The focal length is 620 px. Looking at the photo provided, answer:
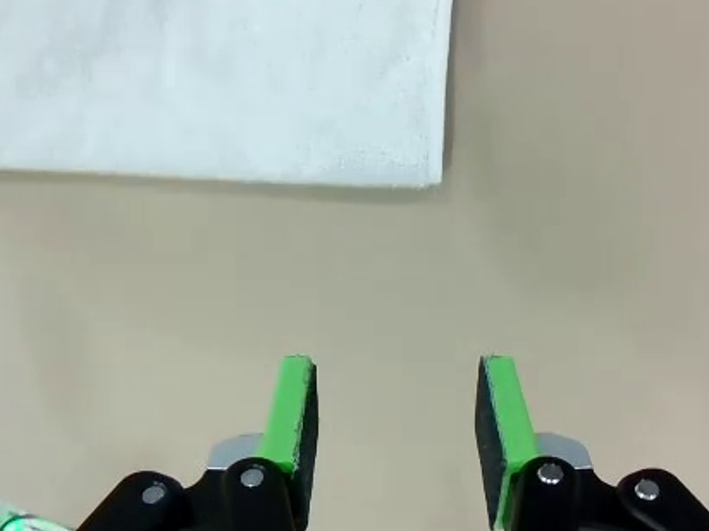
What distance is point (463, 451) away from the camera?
382 mm

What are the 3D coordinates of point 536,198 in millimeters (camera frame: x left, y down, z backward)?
(-99, -36, -332)

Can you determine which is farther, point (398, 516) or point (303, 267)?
point (398, 516)

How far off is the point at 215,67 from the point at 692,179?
0.913 feet

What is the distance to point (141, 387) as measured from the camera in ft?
1.339

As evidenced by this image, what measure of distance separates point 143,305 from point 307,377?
0.923 ft

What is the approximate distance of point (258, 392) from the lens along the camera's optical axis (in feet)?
1.291

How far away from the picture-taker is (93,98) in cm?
35.6

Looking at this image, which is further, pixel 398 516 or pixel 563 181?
pixel 398 516

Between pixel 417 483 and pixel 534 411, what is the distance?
9.2cm

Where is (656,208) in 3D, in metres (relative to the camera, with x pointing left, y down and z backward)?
(-0.169, -0.031, -0.322)

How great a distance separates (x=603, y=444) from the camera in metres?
0.366

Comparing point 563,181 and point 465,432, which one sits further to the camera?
point 465,432

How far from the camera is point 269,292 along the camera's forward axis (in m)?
0.372

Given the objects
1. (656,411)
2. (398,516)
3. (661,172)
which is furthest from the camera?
(398,516)

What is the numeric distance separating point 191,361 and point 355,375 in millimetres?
107

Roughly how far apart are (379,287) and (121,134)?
0.597 feet

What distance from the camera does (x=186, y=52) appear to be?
339mm

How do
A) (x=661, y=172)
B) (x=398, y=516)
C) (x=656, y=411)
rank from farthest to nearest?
(x=398, y=516) → (x=656, y=411) → (x=661, y=172)

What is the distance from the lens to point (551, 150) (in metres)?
0.323

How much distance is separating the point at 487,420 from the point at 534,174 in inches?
8.83

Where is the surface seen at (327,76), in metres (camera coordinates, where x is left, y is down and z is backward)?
(0.015, -0.103, -0.331)

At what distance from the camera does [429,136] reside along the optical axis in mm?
331
